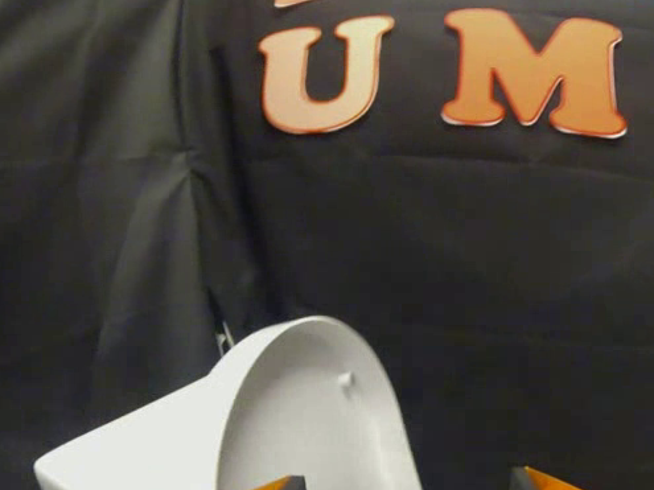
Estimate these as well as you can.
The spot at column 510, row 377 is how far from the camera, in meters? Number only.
0.948
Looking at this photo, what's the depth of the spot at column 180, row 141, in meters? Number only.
1.134
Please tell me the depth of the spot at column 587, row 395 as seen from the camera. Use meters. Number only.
0.865
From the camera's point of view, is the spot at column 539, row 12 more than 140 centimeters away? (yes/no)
No.
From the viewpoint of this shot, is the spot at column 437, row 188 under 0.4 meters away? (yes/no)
No.
